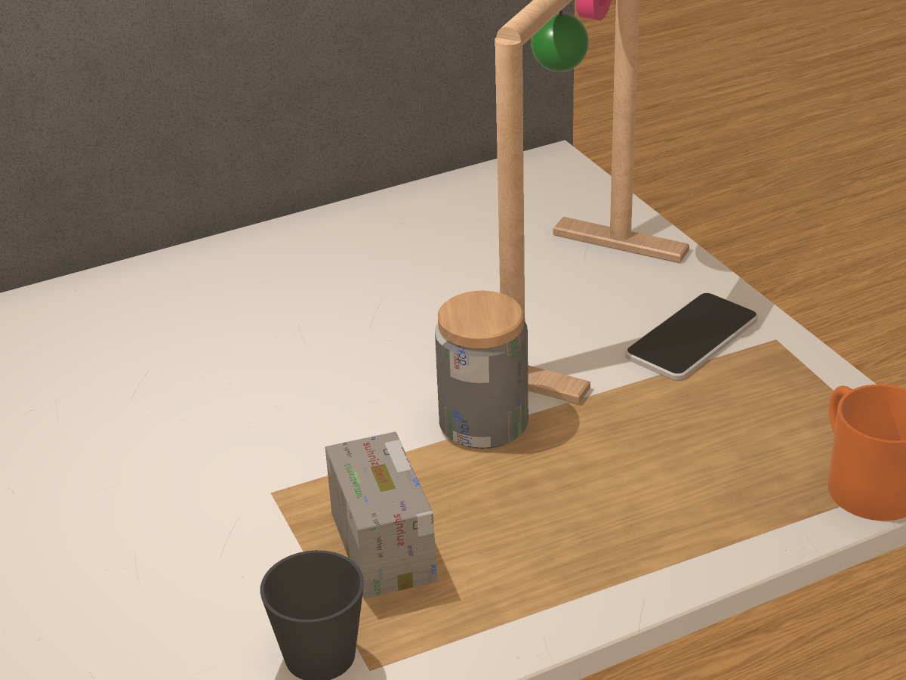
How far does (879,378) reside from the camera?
9.630ft

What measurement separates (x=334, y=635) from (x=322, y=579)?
6.9 cm

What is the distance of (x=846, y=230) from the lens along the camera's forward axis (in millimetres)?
3385

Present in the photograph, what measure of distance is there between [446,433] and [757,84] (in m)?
2.675

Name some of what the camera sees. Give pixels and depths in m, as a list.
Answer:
- box [381,514]: 1.341 m
- phone [691,336]: 1.674 m

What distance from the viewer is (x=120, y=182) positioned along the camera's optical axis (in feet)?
5.934

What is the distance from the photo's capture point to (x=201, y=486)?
150.8 cm

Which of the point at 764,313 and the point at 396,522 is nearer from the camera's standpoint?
the point at 396,522

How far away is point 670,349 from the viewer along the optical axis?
1.655 metres

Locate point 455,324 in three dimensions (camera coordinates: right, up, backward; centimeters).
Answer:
(0.2, 1.5, -148.1)

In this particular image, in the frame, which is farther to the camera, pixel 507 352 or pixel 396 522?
pixel 507 352

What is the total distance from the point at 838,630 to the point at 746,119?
1.743 m

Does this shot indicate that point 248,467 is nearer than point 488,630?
No

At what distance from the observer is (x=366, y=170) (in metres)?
1.956

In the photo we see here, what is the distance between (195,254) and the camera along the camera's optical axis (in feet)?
6.121

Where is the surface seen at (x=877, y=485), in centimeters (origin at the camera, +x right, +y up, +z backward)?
(38.2, -13.1, -141.2)

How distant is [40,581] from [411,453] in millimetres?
370

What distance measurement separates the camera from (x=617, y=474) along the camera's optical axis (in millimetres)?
1501
